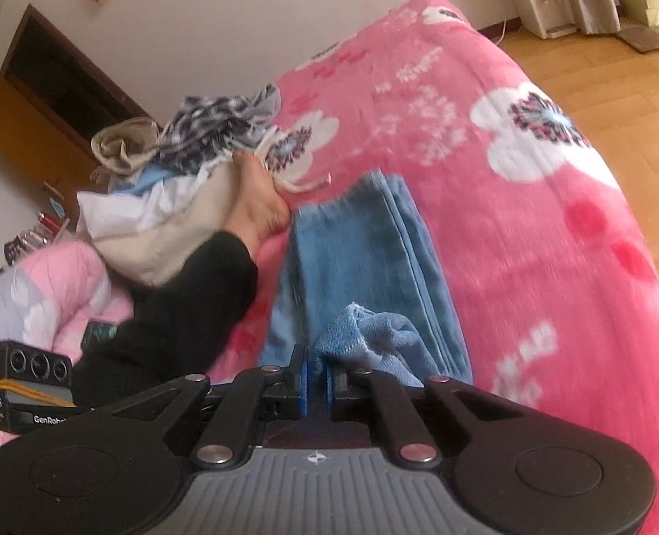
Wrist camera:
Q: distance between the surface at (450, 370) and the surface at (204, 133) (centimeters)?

67.1 cm

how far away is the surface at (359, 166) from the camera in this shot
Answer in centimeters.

51.8 cm

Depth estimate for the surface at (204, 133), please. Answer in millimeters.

681 mm

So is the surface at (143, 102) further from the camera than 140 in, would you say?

no

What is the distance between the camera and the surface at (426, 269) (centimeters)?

32.8 cm

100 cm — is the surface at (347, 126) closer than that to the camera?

yes

